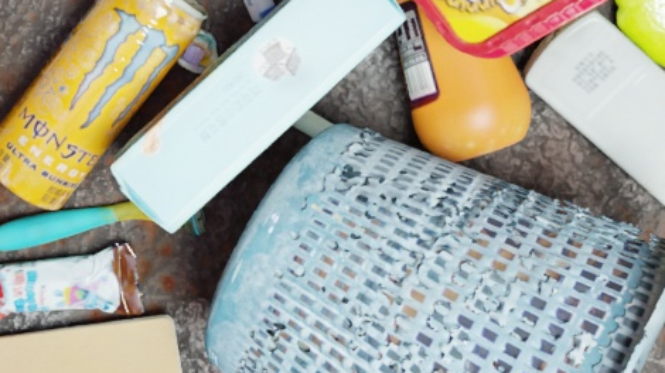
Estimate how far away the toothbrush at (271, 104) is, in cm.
76.1
